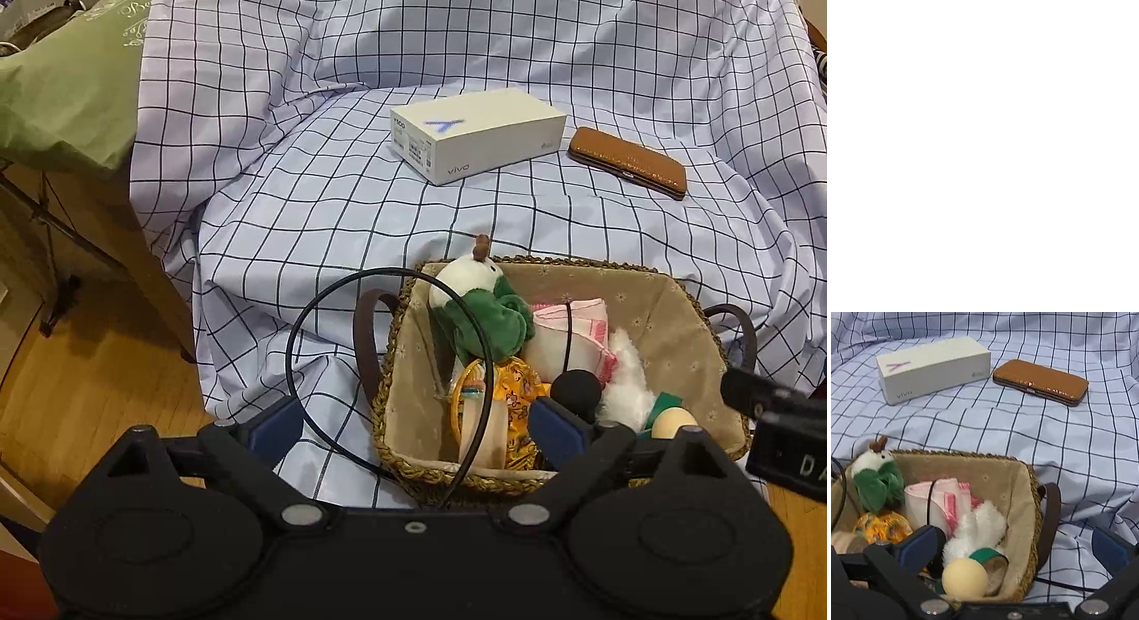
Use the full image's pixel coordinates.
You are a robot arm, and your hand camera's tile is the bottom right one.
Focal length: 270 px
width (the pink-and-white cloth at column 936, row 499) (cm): 5
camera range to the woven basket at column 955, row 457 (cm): 32
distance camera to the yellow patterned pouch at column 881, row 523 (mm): 256
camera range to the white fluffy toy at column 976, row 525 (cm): 27
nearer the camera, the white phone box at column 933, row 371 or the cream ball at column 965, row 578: cream ball
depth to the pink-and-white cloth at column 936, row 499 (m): 0.28
